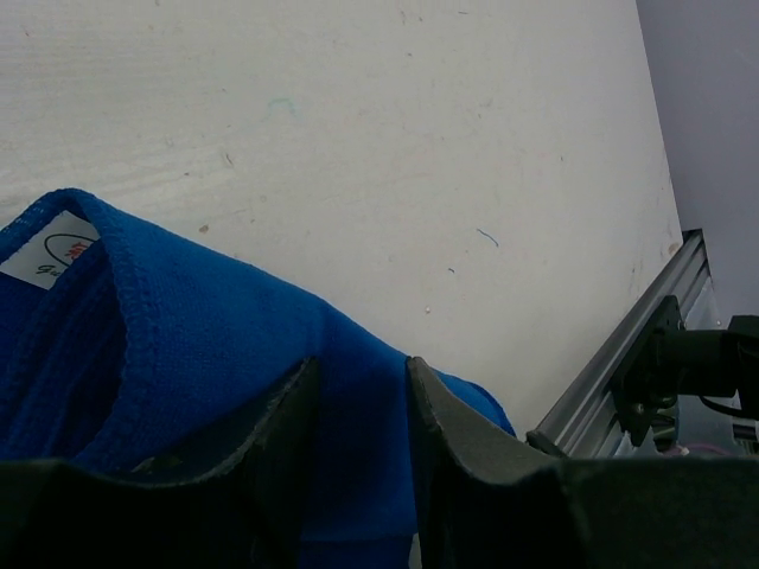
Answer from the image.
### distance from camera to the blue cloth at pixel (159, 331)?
3.7 inches

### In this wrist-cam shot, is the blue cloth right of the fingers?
No

